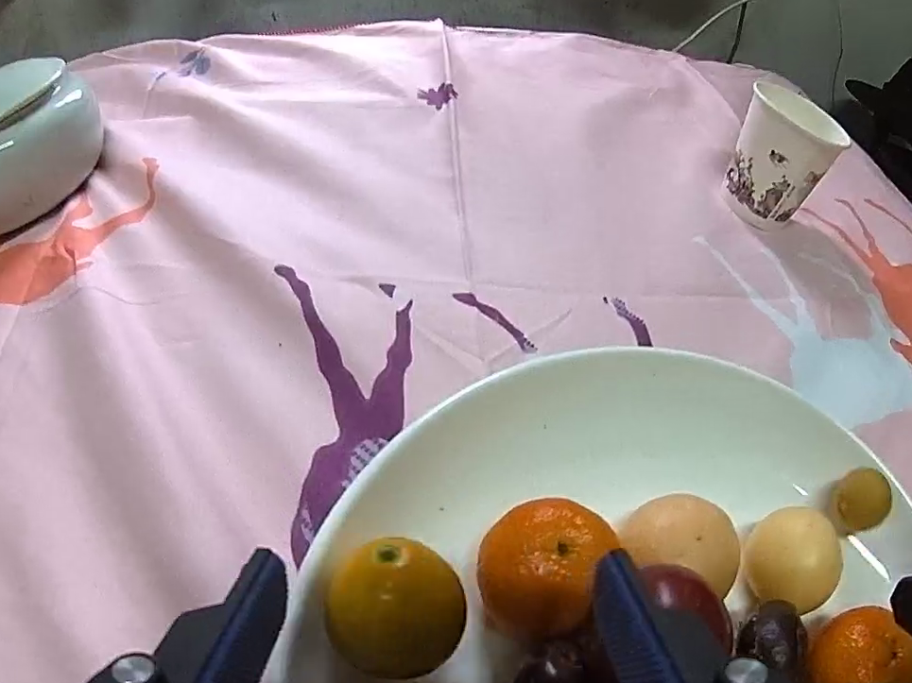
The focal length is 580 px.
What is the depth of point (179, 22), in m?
0.763
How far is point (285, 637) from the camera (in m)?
0.145
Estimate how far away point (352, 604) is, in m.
0.146
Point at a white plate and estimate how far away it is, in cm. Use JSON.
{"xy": [531, 394], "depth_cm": 20.1}
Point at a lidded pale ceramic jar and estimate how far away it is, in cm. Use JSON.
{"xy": [7, 146], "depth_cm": 24.8}
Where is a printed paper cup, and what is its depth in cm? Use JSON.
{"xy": [778, 152], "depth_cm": 28.6}
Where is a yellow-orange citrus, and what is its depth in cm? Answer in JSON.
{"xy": [395, 605], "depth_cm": 14.3}
